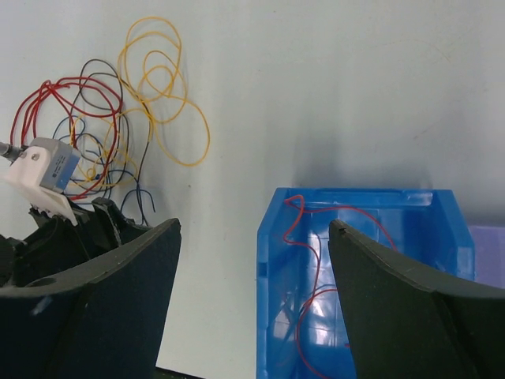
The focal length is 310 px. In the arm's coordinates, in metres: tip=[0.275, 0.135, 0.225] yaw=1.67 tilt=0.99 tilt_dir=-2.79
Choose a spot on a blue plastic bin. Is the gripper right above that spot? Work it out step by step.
Blue plastic bin: pixel (424, 223)
Spot straight below the gripper: (322, 216)
Gap right in the picture ≈ 0.099 m
Gap up in the picture ≈ -0.006 m
Picture right, in the arm's axes = (cos(yaw), sin(yaw)) = (cos(1.67), sin(1.67)) = (-0.099, 0.995)
Picture up, in the arm's axes = (-sin(yaw), cos(yaw)) = (-0.995, -0.099)
Move = gap right * picture right + gap up * picture up = 0.099 * (-0.099, 0.995) + (-0.006) * (-0.995, -0.099) = (-0.004, 0.099) m
Target = tip + move = (0.275, 0.135) + (-0.004, 0.099) = (0.271, 0.234) m
Distance to move = sqrt((-0.004)^2 + 0.099^2) = 0.099 m
Lined up (within 0.02 m)? 0.099 >= 0.02, so no
